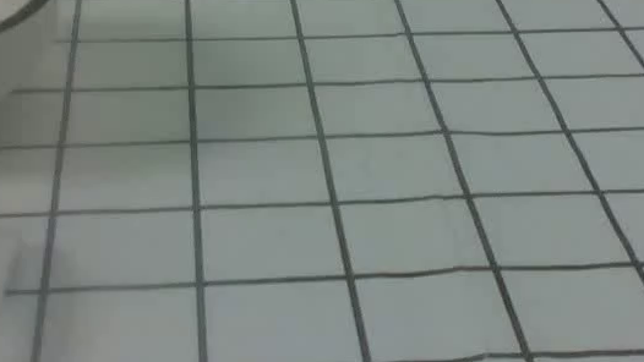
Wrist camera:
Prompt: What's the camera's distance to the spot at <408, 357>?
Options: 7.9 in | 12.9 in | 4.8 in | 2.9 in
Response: 12.9 in

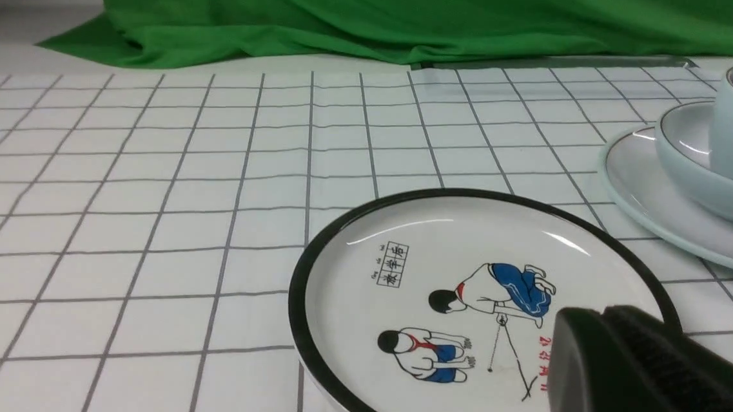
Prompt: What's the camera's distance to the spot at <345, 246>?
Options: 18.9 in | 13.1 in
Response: 13.1 in

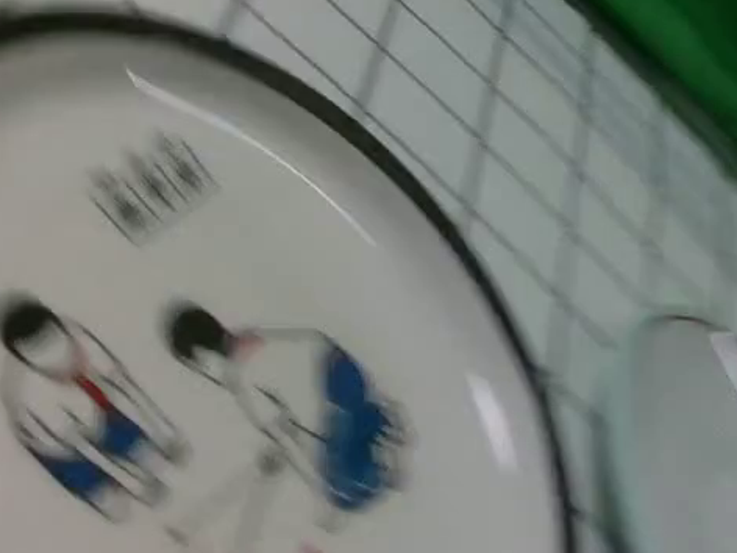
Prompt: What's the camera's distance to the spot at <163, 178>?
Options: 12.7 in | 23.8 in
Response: 12.7 in

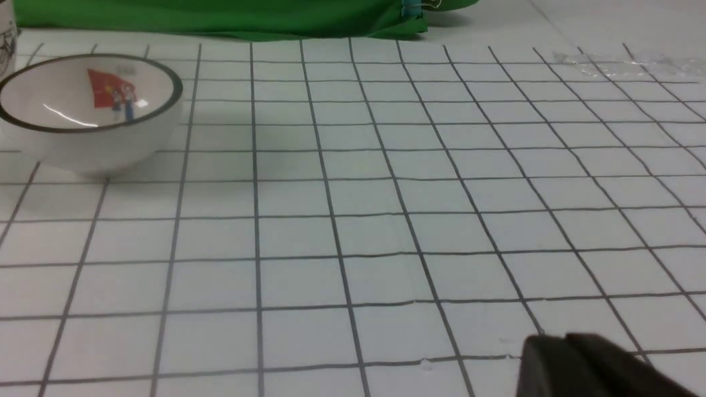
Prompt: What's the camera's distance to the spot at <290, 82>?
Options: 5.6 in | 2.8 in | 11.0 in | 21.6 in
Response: 21.6 in

